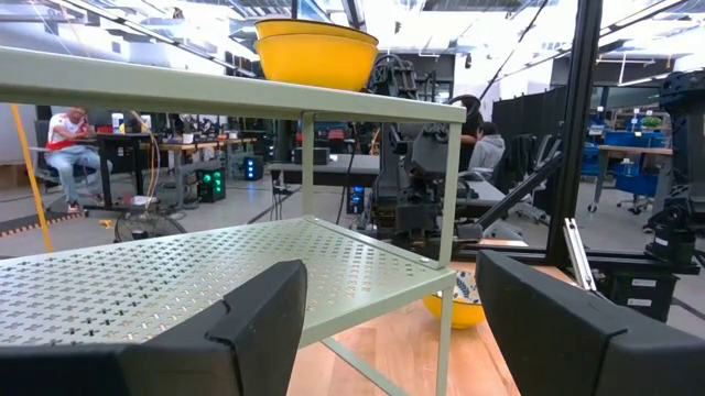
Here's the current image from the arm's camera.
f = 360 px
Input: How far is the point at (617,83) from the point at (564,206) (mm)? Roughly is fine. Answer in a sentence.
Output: I'd say 4502 millimetres.
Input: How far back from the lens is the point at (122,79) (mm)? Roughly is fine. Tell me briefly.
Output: Depth: 160 millimetres.
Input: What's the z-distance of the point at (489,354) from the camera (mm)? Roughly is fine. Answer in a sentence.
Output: That's 426 millimetres.
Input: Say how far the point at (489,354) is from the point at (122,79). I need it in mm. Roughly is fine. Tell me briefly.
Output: Close to 446 millimetres.
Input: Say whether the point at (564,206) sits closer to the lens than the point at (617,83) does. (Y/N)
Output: Y
